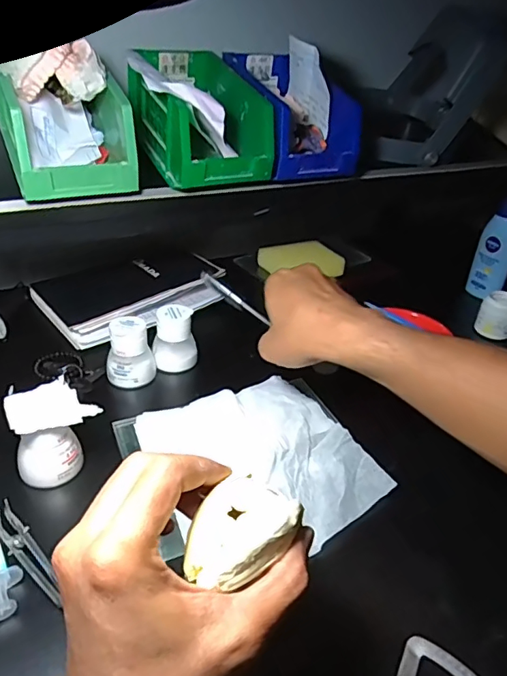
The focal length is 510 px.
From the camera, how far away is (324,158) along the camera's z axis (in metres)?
0.542

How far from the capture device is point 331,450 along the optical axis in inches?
17.15

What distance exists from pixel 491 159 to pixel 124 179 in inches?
22.23

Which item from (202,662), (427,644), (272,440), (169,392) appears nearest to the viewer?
(202,662)

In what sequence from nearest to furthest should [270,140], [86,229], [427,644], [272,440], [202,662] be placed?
[202,662], [427,644], [272,440], [270,140], [86,229]

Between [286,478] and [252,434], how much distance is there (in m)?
0.055

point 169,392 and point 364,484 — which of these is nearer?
point 364,484

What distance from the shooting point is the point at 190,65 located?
57.1 centimetres

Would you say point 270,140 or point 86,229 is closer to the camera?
point 270,140

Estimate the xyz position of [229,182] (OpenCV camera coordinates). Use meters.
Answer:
(-0.023, -0.155, 0.504)

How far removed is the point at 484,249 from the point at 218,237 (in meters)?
0.409

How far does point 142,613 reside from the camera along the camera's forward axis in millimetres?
203

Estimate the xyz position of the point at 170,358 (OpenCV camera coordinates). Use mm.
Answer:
(-91, 23, 558)

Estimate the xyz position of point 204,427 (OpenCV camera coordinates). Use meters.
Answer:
(-0.044, 0.082, 0.462)

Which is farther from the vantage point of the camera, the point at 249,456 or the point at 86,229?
the point at 86,229

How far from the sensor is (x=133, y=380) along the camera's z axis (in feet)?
1.700

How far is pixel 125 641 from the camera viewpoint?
20.1 centimetres

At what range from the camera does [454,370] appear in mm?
326

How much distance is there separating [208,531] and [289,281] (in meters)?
0.240

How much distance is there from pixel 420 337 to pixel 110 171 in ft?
0.999

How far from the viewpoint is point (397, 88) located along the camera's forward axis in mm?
750

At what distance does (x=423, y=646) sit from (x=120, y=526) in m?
0.231

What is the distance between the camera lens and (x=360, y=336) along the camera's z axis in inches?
14.23
